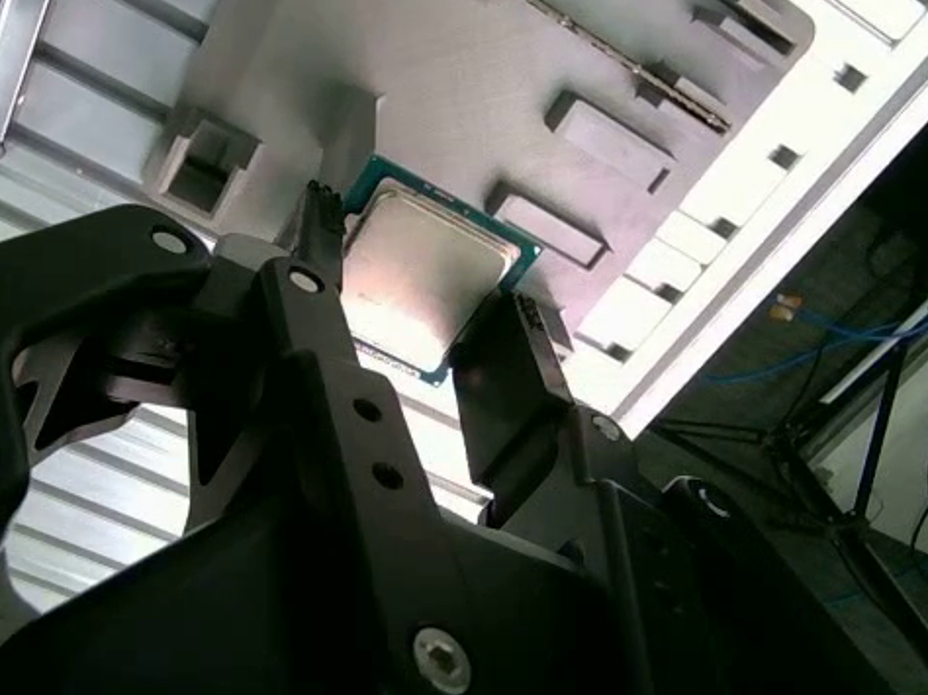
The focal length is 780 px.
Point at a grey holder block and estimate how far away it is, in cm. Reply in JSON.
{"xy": [576, 120], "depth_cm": 32.4}
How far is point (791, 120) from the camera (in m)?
0.338
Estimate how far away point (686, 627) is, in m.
0.081
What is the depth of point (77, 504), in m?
0.462
